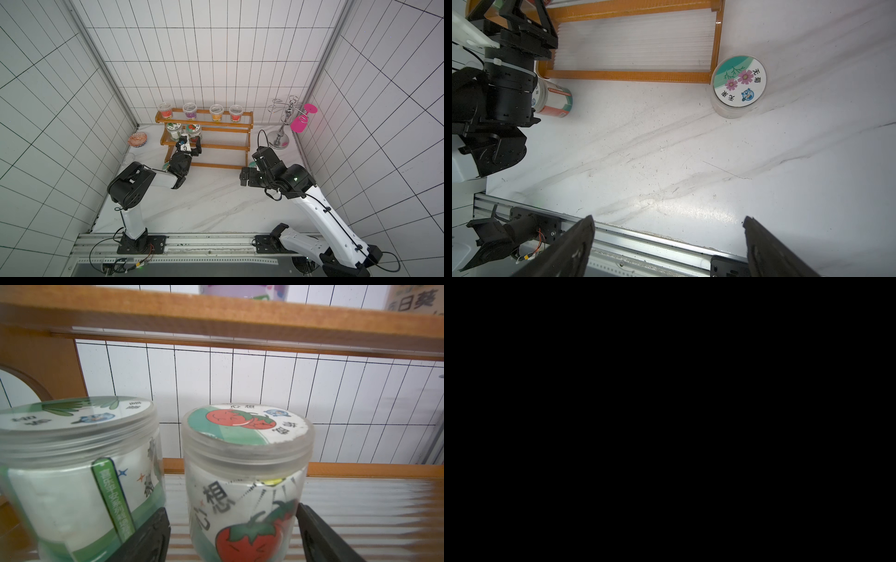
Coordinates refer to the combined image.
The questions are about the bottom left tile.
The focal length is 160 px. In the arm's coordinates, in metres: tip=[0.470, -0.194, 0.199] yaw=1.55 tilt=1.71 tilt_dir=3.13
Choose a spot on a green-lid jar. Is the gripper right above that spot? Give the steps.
Green-lid jar: at (72, 433)
Where the gripper would land: (230, 512)
Error right in the image ≈ -0.077 m
Error up in the image ≈ -0.007 m (measured parallel to the ground, though from here the point appears above the landing spot)
Image right, in the arm's axes = (cos(yaw), sin(yaw)) = (cos(1.55), sin(1.55)) = (0.021, 1.000)
Image up, in the arm's axes = (-sin(yaw), cos(yaw)) = (-1.000, 0.021)
Move = error right * image right + error up * image up = -0.077 * (0.021, 1.000) + (-0.007) * (-1.000, 0.021) = (0.005, -0.077) m
Target = tip + move = (0.470, -0.194) + (0.005, -0.077) = (0.475, -0.271) m
Length of the move = sqrt(0.005^2 + (-0.077)^2) = 0.077 m
Lined up (within 0.02 m)? 0.077 >= 0.02, so no
